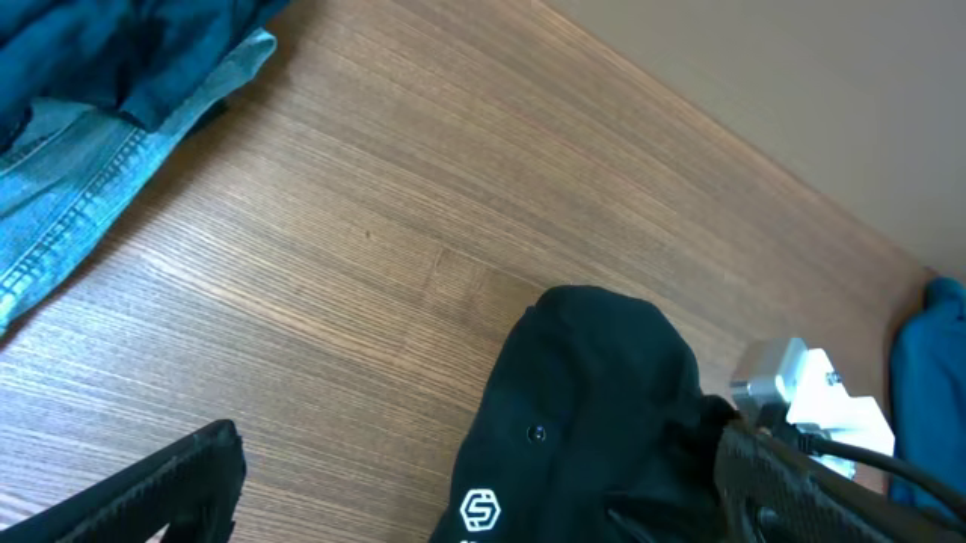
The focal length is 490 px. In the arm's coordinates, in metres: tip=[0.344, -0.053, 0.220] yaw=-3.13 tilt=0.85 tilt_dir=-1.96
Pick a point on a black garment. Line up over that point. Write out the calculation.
Black garment: pixel (592, 442)
Spot straight below the gripper: (327, 430)
Error right in the image: about 0.143 m
Error up in the image: about -0.005 m
Image right, in the arm's axes = (cos(yaw), sin(yaw)) = (cos(-3.13), sin(-3.13)) = (-1.000, -0.012)
Image up, in the arm's axes = (-sin(yaw), cos(yaw)) = (0.012, -1.000)
Move = error right * image right + error up * image up = 0.143 * (-1.000, -0.012) + (-0.005) * (0.012, -1.000) = (-0.143, 0.003) m
Goal = tip + move = (0.344, -0.053) + (-0.143, 0.003) = (0.201, -0.050) m
Distance to move = sqrt((-0.143)^2 + 0.003^2) = 0.143 m
Lined up before moving (within 0.02 m)? 0.143 >= 0.02, so no
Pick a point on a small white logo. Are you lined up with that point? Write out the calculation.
Small white logo: pixel (480, 507)
Spot straight below the gripper: (327, 430)
Error right in the image: about 0.080 m
Error up in the image: about -0.040 m
Image right, in the arm's axes = (cos(yaw), sin(yaw)) = (cos(-3.13), sin(-3.13)) = (-1.000, -0.012)
Image up, in the arm's axes = (-sin(yaw), cos(yaw)) = (0.012, -1.000)
Move = error right * image right + error up * image up = 0.080 * (-1.000, -0.012) + (-0.040) * (0.012, -1.000) = (-0.080, 0.039) m
Goal = tip + move = (0.344, -0.053) + (-0.080, 0.039) = (0.264, -0.014) m
Distance to move = sqrt((-0.080)^2 + 0.039^2) = 0.089 m
Lined up (within 0.02 m)? 0.089 >= 0.02, so no
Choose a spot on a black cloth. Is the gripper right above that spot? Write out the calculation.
Black cloth: pixel (123, 55)
Spot straight below the gripper: (327, 430)
Error right in the image: about -0.126 m
Error up in the image: about 0.176 m
Image right, in the arm's axes = (cos(yaw), sin(yaw)) = (cos(-3.13), sin(-3.13)) = (-1.000, -0.012)
Image up, in the arm's axes = (-sin(yaw), cos(yaw)) = (0.012, -1.000)
Move = error right * image right + error up * image up = -0.126 * (-1.000, -0.012) + 0.176 * (0.012, -1.000) = (0.128, -0.174) m
Goal = tip + move = (0.344, -0.053) + (0.128, -0.174) = (0.472, -0.227) m
Distance to move = sqrt(0.128^2 + (-0.174)^2) = 0.216 m
Lined up (within 0.02 m)? 0.216 >= 0.02, so no
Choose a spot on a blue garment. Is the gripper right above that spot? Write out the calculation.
Blue garment: pixel (82, 160)
Spot straight below the gripper: (327, 430)
Error right in the image: about -0.144 m
Error up in the image: about 0.135 m
Image right, in the arm's axes = (cos(yaw), sin(yaw)) = (cos(-3.13), sin(-3.13)) = (-1.000, -0.012)
Image up, in the arm's axes = (-sin(yaw), cos(yaw)) = (0.012, -1.000)
Move = error right * image right + error up * image up = -0.144 * (-1.000, -0.012) + 0.135 * (0.012, -1.000) = (0.146, -0.133) m
Goal = tip + move = (0.344, -0.053) + (0.146, -0.133) = (0.490, -0.186) m
Distance to move = sqrt(0.146^2 + (-0.133)^2) = 0.197 m
Lined up (within 0.02 m)? 0.197 >= 0.02, so no
